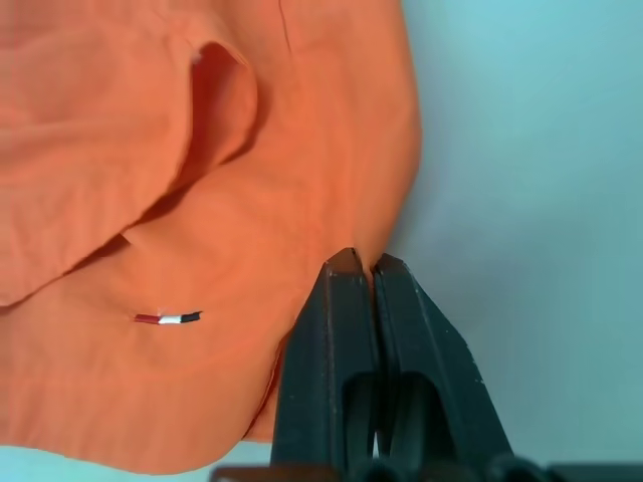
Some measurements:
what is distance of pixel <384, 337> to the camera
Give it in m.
Around 0.066 metres.

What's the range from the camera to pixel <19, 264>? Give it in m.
Around 0.165 metres.

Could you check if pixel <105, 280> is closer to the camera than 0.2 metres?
Yes.

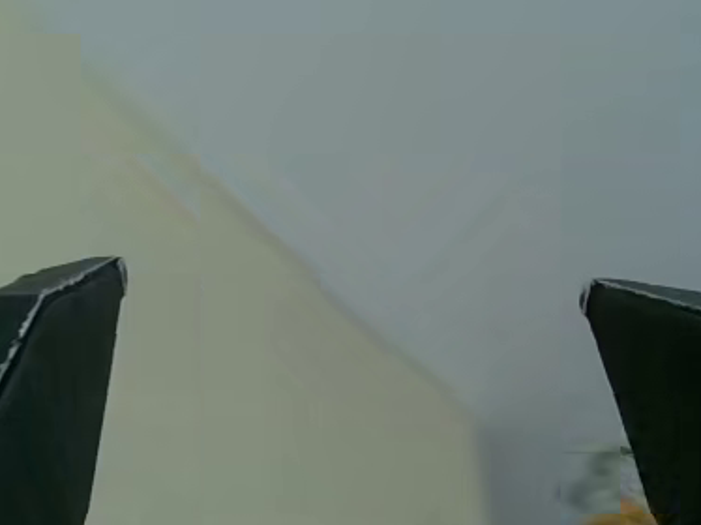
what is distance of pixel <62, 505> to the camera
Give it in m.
Around 0.074 metres.

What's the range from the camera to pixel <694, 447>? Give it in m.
Around 0.079 metres.

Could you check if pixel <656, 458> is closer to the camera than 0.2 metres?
Yes.

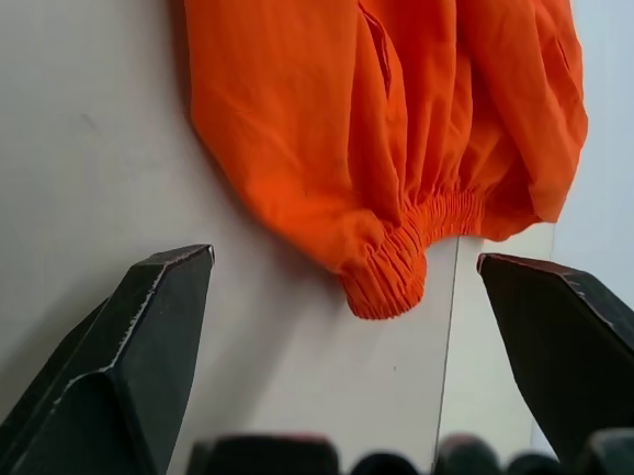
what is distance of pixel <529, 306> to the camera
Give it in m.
Around 0.082 metres.

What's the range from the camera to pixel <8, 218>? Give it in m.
Around 0.080 metres.

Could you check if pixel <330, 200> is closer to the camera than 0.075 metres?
No.

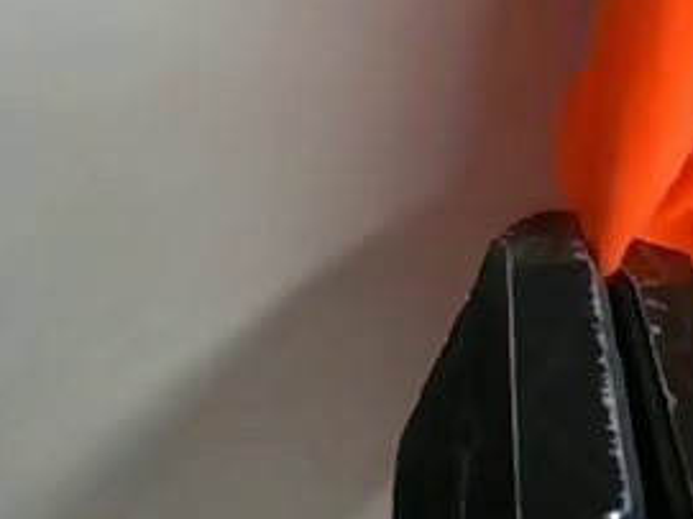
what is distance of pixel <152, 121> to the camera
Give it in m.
Around 0.101 metres.

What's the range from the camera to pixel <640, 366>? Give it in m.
Around 0.068 metres.

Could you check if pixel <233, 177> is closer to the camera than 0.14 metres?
Yes.

